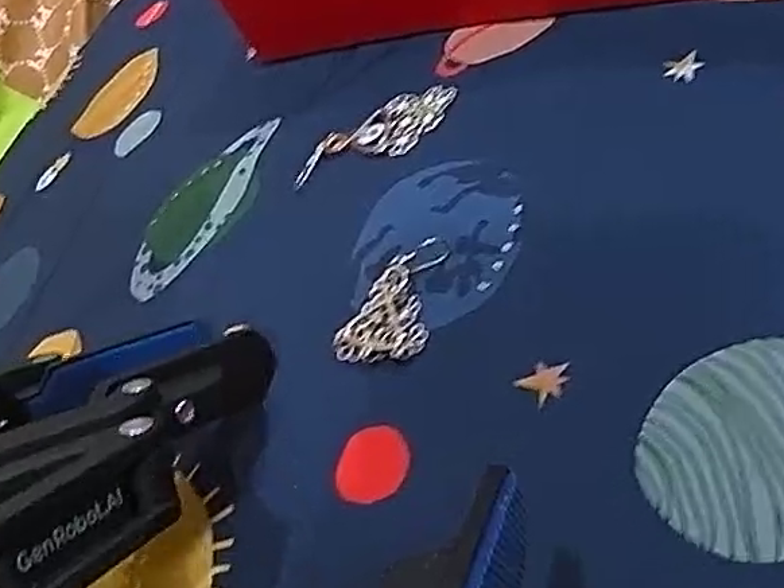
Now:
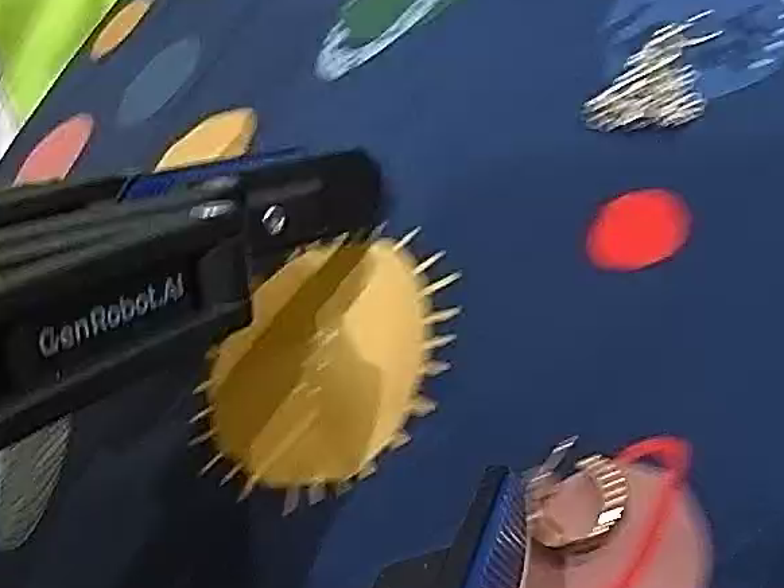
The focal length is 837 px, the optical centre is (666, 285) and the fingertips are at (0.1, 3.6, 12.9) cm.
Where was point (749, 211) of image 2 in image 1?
[463, 444]
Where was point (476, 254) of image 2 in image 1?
[246, 487]
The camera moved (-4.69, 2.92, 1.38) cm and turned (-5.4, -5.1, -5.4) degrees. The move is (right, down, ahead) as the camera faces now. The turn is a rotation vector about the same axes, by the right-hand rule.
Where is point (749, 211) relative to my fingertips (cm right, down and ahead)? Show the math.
Match in image 1: (463, 444)
Lens distortion: small
Corrected for the turn = (463, 444) rotated by (5.4, 5.1, 5.4) degrees = (532, 346)
Parallax in x = 532 - 749 = -217 px
Pixels from centre = 532 - 666 = -134 px
Depth = (focal length * move right - pixels from centre * move ahead) / parallax = (837 * (-4.69) - (-134) * 1.38) / (-217) = (-3925.53 - (-184.92)) / (-217) = -3740.61 / (-217) = 17.2 cm
Right of the camera = (x - centre x) * depth / focal length = (749 - 666) * 17.2 / 837 = 1.7 cm
Down from the camera = (y - centre y) * depth / focal length = (211 - 285) * 17.2 / 837 = -1.5 cm
Offset = (right, down, depth) - fingertips = (1.7, -1.5, 17.2) - (0.1, 3.6, 12.9) = (1.6, -5.1, 4.3) cm
Between the fingers? no
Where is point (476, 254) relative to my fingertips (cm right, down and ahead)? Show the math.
Match in image 1: (246, 487)
Lens distortion: too large to triangulate
Estimated depth ~ 17.9 cm
Right of the camera = (x - centre x) * depth / focal length = (476 - 666) * 17.9 / 837 = -4.1 cm
Down from the camera = (y - centre y) * depth / focal length = (254 - 285) * 17.9 / 837 = -0.7 cm
Offset = (right, down, depth) - fingertips = (-4.1, -0.7, 17.9) - (0.1, 3.6, 12.9) = (-4.2, -4.3, 5.0) cm
Between the fingers? no
